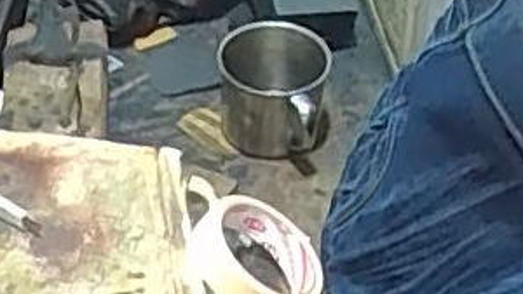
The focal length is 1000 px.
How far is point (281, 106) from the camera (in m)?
0.733
